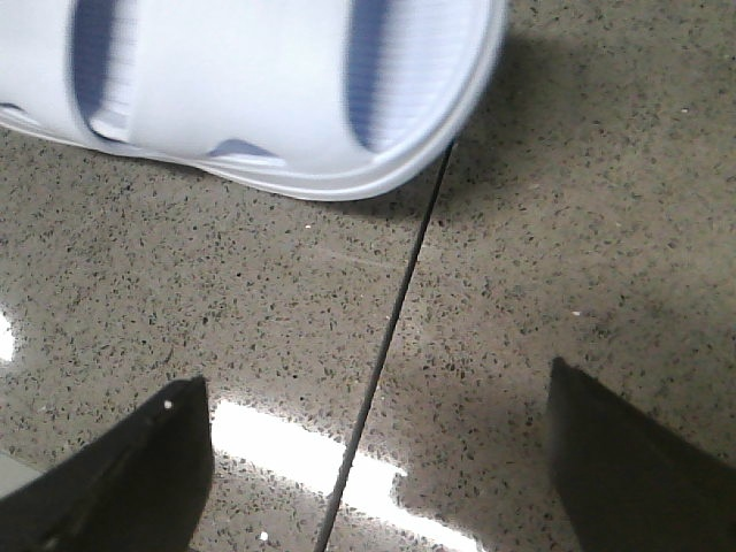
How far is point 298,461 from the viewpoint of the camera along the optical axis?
0.25 metres

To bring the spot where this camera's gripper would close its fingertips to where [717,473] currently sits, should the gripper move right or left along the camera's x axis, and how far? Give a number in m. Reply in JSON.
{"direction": "right", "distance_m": 0.043}

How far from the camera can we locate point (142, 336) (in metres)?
0.29

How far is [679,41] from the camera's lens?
0.871 ft

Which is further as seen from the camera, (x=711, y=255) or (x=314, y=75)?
(x=711, y=255)

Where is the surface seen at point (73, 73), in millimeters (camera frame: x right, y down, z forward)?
(-125, -81, 245)

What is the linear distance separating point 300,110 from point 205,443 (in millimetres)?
133

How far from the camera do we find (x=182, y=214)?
30.7 centimetres

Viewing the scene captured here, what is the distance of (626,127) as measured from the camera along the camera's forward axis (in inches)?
10.22

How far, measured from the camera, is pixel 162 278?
0.30 metres

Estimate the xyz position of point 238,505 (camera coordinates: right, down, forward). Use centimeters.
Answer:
(-5.6, 10.8, 25.4)

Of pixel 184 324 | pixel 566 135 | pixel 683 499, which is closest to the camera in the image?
pixel 683 499

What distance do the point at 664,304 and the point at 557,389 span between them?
15.4 cm

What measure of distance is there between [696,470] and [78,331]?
0.976ft

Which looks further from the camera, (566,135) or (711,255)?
(566,135)

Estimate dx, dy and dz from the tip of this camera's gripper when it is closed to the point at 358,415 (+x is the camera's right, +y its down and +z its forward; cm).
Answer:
(-0.6, 3.6, 13.6)

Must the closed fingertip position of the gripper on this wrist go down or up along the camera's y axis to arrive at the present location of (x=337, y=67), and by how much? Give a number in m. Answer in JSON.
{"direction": "up", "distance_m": 0.100}

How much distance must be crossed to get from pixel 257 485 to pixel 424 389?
0.09 metres

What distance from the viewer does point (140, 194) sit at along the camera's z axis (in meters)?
0.32

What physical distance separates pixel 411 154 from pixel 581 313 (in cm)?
10.4

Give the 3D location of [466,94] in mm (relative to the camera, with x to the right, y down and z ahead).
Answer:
(34, -55, 187)

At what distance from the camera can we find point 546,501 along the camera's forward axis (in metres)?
0.23

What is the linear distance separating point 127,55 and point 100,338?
0.473ft

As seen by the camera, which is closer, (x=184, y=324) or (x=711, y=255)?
(x=711, y=255)

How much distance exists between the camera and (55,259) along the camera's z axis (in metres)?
0.32

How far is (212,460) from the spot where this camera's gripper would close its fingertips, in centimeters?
3.5

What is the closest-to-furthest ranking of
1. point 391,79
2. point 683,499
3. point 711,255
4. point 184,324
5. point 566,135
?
1. point 683,499
2. point 391,79
3. point 711,255
4. point 566,135
5. point 184,324
